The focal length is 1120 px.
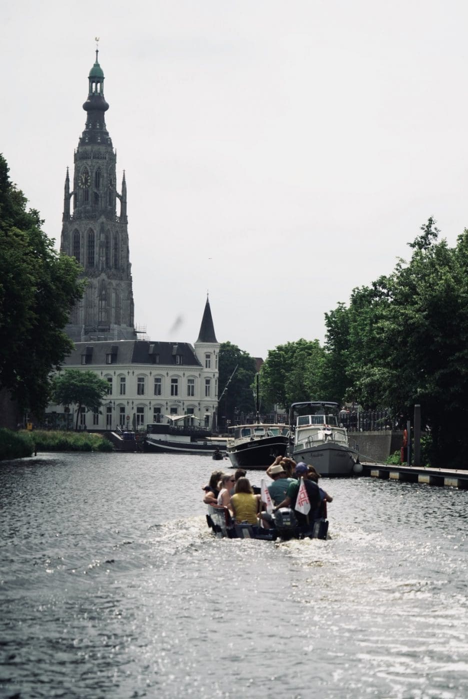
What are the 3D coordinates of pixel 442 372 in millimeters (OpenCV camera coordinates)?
(10277, 1123, 55062)

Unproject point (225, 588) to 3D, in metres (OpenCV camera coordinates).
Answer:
(-0.15, 4.26, 19.88)

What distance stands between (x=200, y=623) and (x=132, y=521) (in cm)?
1633

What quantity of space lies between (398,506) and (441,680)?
82.4 feet

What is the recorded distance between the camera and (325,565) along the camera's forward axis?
22.8m

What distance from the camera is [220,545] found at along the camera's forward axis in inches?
1019

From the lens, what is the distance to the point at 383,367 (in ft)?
198

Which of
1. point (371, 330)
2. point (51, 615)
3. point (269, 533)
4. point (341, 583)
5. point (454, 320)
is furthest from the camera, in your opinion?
point (371, 330)

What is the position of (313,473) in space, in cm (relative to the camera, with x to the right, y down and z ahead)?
(194, 302, 2725)

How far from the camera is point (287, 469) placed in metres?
30.1

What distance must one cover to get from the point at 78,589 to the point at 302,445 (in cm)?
4249

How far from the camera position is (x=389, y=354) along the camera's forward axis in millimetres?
59594

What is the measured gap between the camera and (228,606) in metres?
18.1

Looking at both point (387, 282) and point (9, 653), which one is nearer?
point (9, 653)

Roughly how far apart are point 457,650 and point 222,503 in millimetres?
13098

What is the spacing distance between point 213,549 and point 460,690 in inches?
486

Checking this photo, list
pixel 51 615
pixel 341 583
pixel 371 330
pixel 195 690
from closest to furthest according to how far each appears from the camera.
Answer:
pixel 195 690
pixel 51 615
pixel 341 583
pixel 371 330

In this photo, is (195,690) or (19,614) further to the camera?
(19,614)

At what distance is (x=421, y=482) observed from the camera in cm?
5247

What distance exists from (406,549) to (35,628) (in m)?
11.4

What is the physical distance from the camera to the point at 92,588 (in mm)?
19844

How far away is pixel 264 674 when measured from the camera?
45.8 feet

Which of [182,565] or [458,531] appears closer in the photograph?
[182,565]
